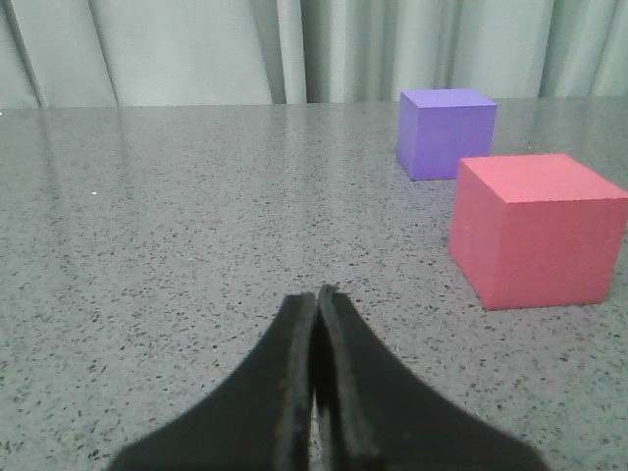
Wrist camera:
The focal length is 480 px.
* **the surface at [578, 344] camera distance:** 21.6 centimetres.
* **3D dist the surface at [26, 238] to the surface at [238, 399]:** 29.8 centimetres.
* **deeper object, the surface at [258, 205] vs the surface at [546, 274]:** The surface at [258, 205].
